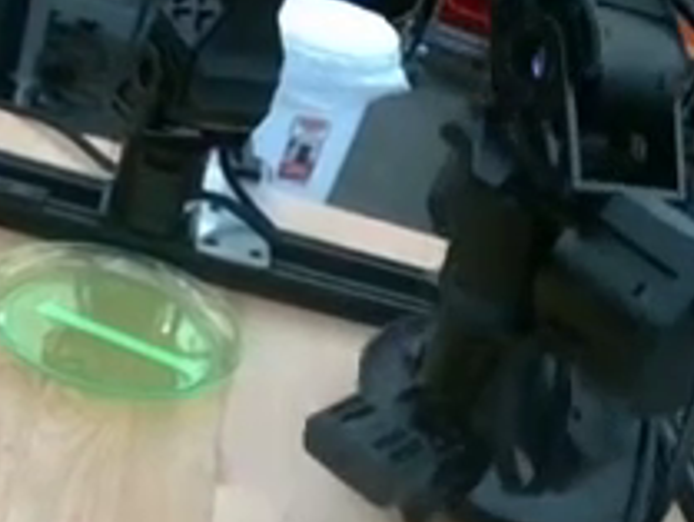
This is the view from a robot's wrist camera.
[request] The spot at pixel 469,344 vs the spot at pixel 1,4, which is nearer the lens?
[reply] the spot at pixel 469,344
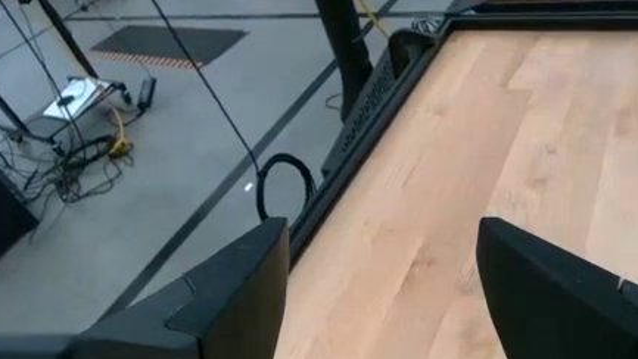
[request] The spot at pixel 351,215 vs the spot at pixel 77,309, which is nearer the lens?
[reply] the spot at pixel 351,215
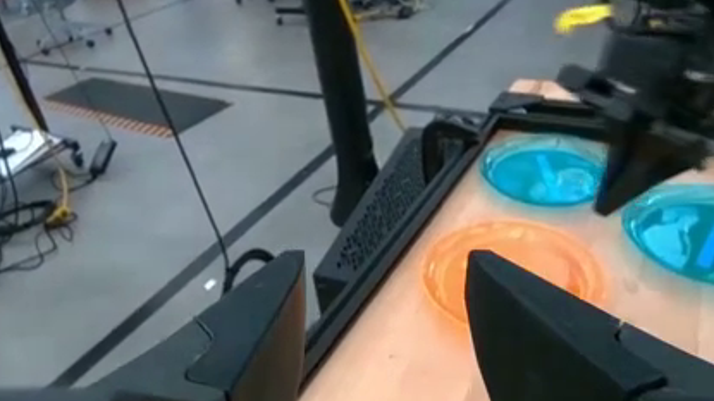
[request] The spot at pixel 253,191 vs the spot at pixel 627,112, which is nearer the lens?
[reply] the spot at pixel 627,112
